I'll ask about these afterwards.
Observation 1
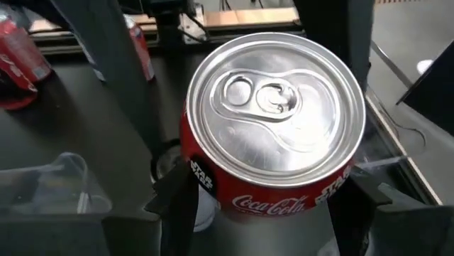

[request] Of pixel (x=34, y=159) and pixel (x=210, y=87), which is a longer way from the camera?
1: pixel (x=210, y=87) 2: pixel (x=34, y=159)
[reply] 2: pixel (x=34, y=159)
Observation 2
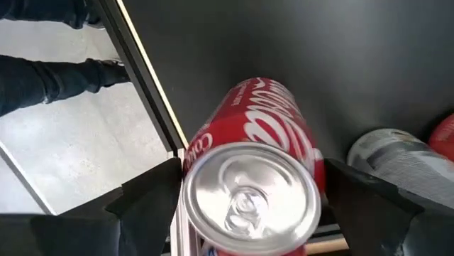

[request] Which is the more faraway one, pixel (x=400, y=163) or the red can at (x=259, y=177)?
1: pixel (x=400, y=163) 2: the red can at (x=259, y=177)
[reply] 1: pixel (x=400, y=163)
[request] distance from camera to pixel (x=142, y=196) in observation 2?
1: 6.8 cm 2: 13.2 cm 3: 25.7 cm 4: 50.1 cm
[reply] 1: 6.8 cm
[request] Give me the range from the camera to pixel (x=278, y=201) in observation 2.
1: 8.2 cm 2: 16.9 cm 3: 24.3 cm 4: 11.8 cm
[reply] 1: 8.2 cm
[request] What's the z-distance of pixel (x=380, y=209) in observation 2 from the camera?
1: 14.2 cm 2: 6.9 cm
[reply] 2: 6.9 cm
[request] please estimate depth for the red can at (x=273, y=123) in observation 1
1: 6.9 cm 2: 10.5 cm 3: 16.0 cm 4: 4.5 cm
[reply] 1: 6.9 cm
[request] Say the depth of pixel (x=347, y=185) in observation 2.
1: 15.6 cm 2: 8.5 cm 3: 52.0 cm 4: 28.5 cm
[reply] 2: 8.5 cm
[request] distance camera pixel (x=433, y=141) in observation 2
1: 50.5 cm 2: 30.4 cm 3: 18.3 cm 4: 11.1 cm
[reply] 3: 18.3 cm
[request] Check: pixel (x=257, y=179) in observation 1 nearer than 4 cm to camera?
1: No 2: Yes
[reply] 1: No
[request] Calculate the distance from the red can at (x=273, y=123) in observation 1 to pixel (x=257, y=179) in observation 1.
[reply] 1.7 cm
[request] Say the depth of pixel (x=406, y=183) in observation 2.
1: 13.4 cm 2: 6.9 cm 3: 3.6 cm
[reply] 1: 13.4 cm
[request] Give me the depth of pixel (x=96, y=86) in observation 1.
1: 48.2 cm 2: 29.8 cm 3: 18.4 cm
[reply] 1: 48.2 cm
